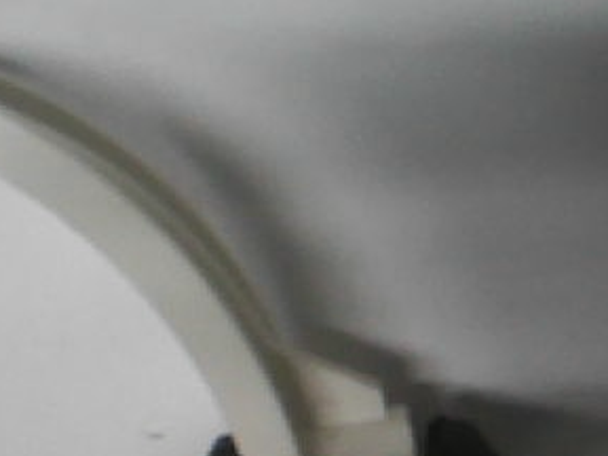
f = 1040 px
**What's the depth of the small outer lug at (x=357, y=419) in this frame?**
I'd say 4.3 in.

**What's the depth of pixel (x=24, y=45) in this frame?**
I'd say 5.3 in.

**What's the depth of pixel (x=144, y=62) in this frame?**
I'd say 5.2 in.

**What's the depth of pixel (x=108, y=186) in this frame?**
I'd say 4.0 in.

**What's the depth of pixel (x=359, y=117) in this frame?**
I'd say 5.1 in.

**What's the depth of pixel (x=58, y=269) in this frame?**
I'd say 5.3 in.

